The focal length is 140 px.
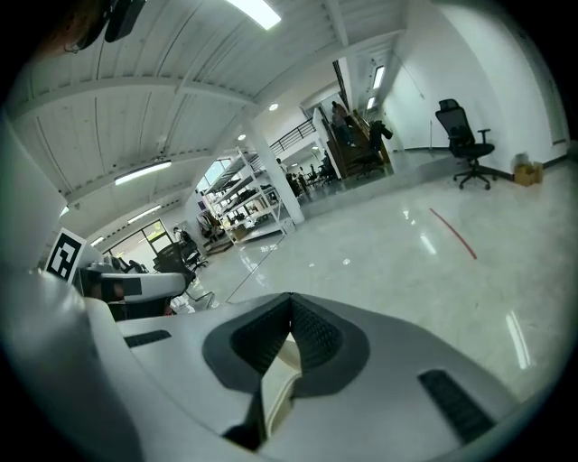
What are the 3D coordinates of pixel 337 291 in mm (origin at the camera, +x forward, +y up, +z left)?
(942, -474, -348)

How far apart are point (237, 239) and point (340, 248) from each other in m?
2.982

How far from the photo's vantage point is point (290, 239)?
2.411 metres

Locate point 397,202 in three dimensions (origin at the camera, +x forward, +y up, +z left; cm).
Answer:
(162.5, 37.0, -150.9)

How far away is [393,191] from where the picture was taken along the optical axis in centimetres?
200.4

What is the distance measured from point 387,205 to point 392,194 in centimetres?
43.1

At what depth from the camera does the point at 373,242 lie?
122.6cm

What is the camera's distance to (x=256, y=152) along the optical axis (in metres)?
2.707

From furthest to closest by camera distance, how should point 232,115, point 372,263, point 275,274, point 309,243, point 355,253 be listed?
point 232,115, point 309,243, point 275,274, point 355,253, point 372,263

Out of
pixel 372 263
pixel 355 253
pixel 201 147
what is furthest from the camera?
pixel 201 147

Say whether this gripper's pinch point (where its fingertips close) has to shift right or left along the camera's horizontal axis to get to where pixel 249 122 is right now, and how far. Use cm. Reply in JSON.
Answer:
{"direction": "left", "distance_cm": 85.8}

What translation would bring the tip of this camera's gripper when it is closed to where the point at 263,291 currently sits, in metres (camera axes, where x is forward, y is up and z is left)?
(1.284, -0.623, 0.292)

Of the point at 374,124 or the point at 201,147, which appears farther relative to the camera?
the point at 201,147

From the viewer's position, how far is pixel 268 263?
1.970m

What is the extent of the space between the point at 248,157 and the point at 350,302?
3.064 m

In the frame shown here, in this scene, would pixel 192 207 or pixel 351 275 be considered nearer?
pixel 351 275

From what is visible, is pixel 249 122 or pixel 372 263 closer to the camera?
pixel 372 263

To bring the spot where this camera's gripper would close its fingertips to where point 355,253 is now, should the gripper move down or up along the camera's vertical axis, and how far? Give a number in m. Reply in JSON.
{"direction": "down", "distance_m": 0.182}

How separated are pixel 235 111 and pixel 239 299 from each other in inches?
135.57

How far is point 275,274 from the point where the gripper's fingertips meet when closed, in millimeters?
1571

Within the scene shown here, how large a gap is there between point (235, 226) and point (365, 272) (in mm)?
3245

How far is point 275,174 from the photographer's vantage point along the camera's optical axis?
2785mm

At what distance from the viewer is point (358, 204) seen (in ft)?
7.658

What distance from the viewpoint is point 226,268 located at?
105.14 inches

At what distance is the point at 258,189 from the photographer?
8.355 feet

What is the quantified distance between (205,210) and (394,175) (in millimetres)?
6824

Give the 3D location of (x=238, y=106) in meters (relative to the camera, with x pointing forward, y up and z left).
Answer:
(2.149, 2.508, 1.068)
